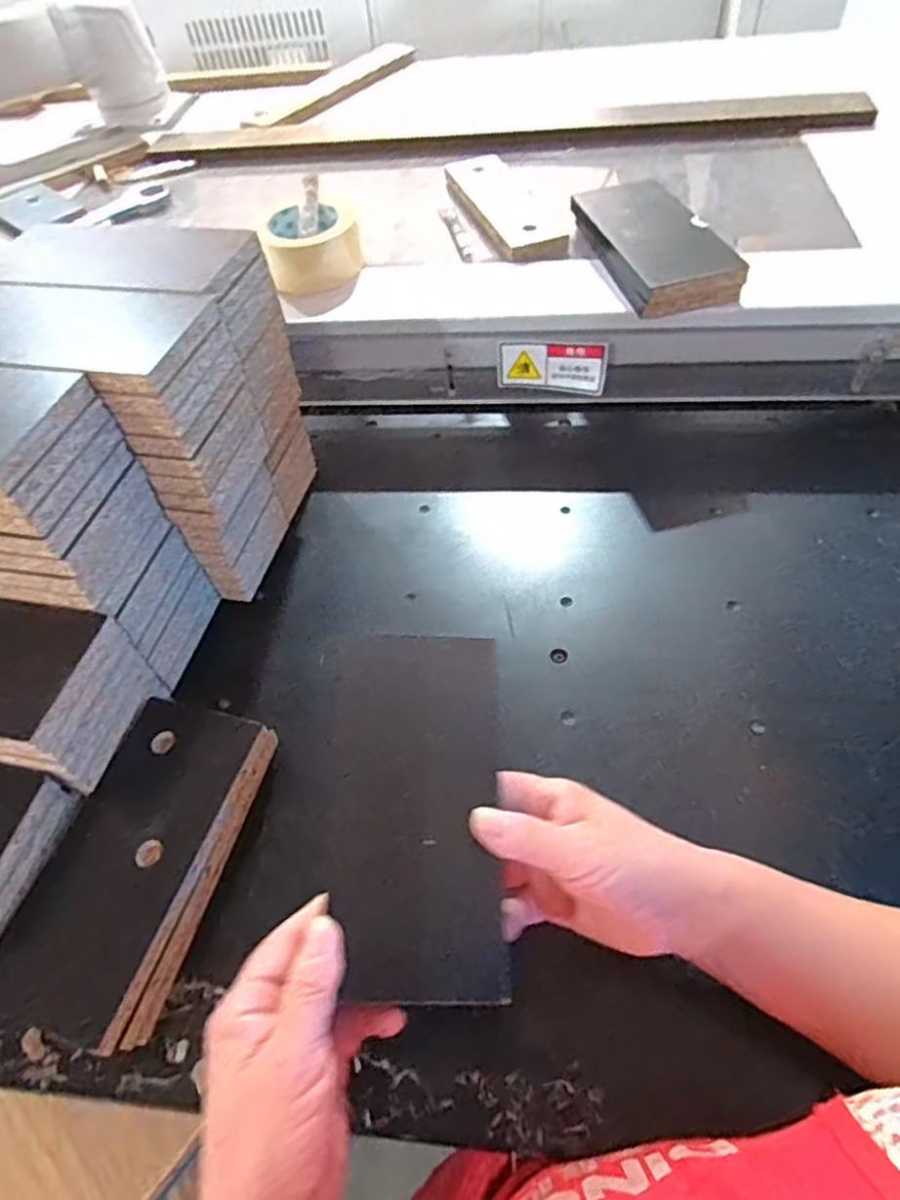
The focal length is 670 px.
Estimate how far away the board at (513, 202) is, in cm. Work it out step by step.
Edges: (454, 162), (553, 259)
Real span: about 14.9 cm
Span in pixels = sqrt((553 - 454)^2 + (259 - 162)^2) = 139 px
Distance = focal length * real span / span in pixels = 670 * 14.9 / 139 = 71.8 cm
